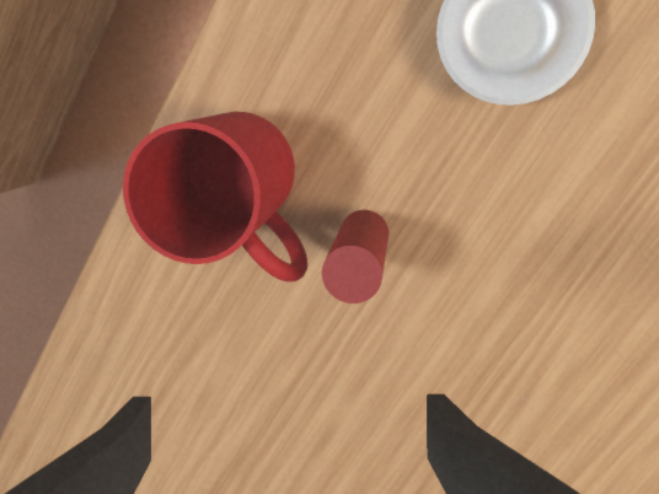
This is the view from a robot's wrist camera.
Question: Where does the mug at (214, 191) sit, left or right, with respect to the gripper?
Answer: Left.

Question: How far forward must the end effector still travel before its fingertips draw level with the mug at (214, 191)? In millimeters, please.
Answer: 227 mm.

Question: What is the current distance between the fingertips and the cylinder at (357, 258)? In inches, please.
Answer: 5.6 in.

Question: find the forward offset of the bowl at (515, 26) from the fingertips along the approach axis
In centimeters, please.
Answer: 17.2 cm.

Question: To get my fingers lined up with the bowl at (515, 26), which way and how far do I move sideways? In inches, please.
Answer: Right by 5.0 in.

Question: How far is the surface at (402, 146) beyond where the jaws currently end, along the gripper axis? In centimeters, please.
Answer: 20.1 cm.

